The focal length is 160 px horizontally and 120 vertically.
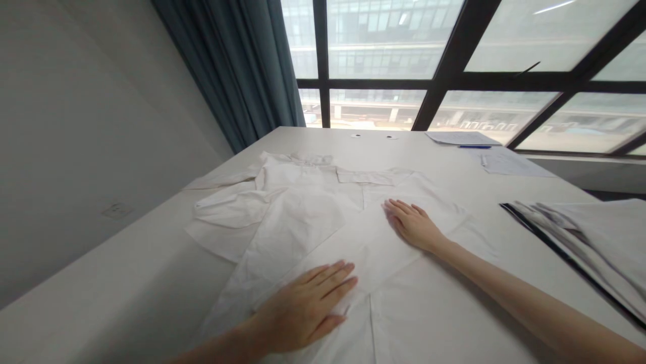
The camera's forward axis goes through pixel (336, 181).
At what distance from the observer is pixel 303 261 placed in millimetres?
298

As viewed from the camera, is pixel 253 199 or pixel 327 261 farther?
pixel 253 199

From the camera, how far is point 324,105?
1235 mm

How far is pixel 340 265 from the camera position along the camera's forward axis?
0.940ft

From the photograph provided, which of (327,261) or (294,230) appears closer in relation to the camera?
(327,261)

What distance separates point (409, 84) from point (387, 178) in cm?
113.3

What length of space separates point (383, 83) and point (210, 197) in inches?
57.34

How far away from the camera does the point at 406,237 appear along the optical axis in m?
0.33

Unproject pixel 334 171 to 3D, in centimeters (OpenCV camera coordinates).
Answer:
(-0.6, -4.9, 55.7)

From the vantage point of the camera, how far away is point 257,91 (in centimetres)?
108.0

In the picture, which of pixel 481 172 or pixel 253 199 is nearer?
pixel 253 199

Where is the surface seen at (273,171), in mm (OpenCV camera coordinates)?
(-191, -40, 481)

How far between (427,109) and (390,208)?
4.119 ft

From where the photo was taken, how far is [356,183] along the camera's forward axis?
500 millimetres

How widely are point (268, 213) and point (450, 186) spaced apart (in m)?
0.54

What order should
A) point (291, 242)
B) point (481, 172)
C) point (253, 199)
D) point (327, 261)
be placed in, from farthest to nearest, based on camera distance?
point (481, 172)
point (253, 199)
point (291, 242)
point (327, 261)

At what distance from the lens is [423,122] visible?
1262 millimetres

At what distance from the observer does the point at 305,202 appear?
1.360ft

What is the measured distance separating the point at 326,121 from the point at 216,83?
31.37 inches

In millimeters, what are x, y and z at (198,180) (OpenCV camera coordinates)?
(-465, -7, 533)

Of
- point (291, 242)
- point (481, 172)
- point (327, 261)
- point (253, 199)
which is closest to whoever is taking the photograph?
point (327, 261)

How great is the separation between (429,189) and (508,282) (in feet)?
0.99

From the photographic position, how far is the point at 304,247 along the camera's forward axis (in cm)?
31.9
